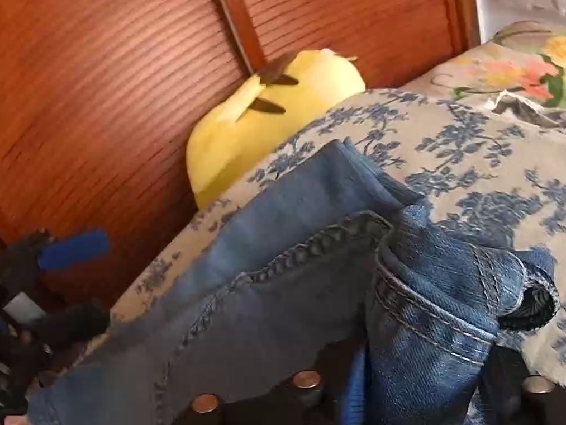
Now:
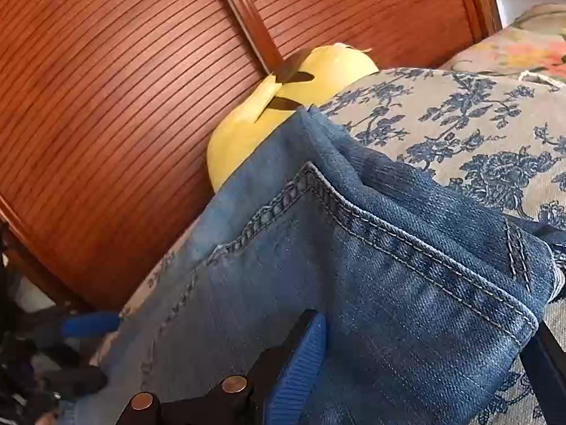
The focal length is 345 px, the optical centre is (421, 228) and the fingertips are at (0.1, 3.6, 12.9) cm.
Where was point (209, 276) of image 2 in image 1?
[233, 304]
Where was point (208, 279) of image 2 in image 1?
[232, 307]
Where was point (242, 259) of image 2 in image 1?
[269, 290]
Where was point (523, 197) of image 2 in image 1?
[514, 237]
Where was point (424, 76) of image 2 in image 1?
[418, 102]
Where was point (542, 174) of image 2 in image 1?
[531, 217]
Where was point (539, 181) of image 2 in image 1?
[528, 223]
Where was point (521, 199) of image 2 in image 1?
[513, 239]
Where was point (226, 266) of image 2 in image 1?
[250, 295]
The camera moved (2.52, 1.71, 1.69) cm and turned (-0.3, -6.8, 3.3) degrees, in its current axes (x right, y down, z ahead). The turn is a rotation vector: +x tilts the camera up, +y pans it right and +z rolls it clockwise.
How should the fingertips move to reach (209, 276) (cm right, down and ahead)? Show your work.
Same point in image 1: (233, 304)
Lens distortion: too large to triangulate
Estimated depth ≈ 13.7 cm
Right of the camera ≈ -9.8 cm
Down from the camera ≈ 2.2 cm
From the fingertips = (right, down, depth) - fingertips = (-9.8, 2.2, 13.7) - (0.1, 3.6, 12.9) = (-9.9, -1.4, 0.8) cm
Would the fingertips close on that exact spot? no
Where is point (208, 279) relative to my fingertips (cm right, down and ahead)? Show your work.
Same point in image 1: (232, 307)
Lens distortion: too large to triangulate
Estimated depth ≈ 13.6 cm
Right of the camera ≈ -9.8 cm
Down from the camera ≈ 2.4 cm
From the fingertips = (right, down, depth) - fingertips = (-9.8, 2.4, 13.6) - (0.1, 3.6, 12.9) = (-9.9, -1.2, 0.7) cm
Would the fingertips close on that exact spot? no
